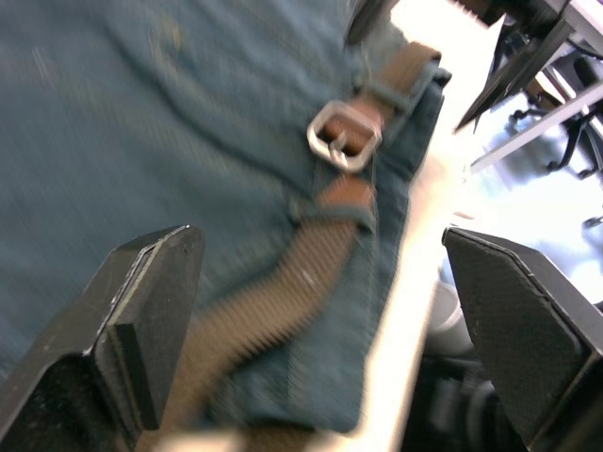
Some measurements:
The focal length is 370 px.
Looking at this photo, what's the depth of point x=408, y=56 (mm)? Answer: Depth: 271 millimetres.
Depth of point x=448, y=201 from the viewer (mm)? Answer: I'd estimate 273 millimetres.
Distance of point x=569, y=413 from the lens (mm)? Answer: Depth: 60 millimetres.
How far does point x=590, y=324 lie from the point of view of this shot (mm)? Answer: I'd say 60 millimetres.
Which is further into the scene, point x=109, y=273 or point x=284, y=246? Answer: I'd go with point x=284, y=246.
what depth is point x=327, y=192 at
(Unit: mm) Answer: That's 204 millimetres.
